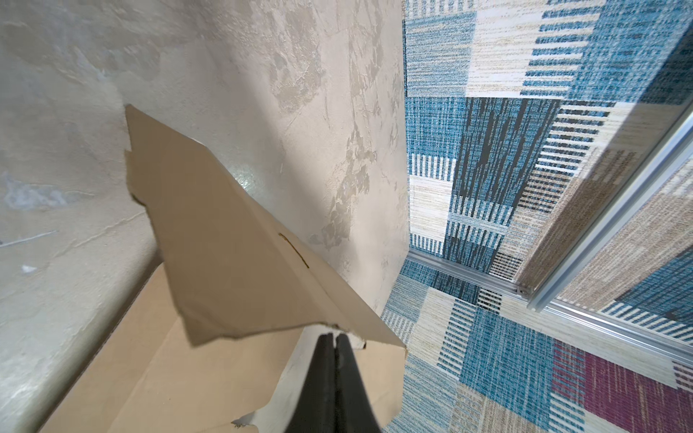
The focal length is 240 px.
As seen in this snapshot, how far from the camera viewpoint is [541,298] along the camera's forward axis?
63.7 cm

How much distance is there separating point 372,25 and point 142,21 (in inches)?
10.98

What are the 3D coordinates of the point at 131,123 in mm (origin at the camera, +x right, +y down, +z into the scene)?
(-113, -45, 134)

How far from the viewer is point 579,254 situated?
0.492m

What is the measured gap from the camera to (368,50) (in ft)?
1.077

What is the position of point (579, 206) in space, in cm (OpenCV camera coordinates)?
(48.8, -0.7, 48.2)

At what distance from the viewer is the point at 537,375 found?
618 mm

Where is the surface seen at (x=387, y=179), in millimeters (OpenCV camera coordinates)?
(108, -60, 500)

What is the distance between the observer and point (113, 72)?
5.00 inches

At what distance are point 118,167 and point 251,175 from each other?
0.092 metres

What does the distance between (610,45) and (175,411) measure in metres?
0.625

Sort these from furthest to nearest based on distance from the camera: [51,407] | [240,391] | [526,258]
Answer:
[526,258]
[240,391]
[51,407]

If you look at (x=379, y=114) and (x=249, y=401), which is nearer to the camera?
(x=249, y=401)

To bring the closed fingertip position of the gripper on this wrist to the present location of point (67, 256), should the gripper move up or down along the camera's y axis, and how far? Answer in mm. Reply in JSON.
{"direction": "up", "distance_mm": 27}

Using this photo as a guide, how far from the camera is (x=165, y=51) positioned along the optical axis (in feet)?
0.471

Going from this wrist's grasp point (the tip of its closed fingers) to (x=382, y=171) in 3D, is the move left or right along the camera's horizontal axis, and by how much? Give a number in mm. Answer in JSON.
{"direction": "right", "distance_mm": 92}

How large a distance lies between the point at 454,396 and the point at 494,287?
1.050 ft

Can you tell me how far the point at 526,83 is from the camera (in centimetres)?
39.2

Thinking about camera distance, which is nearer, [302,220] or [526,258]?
[302,220]

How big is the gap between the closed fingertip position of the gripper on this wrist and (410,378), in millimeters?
743

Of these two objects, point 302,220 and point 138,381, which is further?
point 302,220

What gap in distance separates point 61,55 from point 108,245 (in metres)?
0.093

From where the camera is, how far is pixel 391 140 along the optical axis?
1.538 feet

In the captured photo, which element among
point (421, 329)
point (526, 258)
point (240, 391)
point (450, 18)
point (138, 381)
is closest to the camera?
point (138, 381)

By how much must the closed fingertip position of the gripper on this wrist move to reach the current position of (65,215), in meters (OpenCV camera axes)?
(-0.139, -0.048, 0.029)

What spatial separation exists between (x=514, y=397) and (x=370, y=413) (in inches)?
31.58

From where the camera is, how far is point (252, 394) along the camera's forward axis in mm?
285
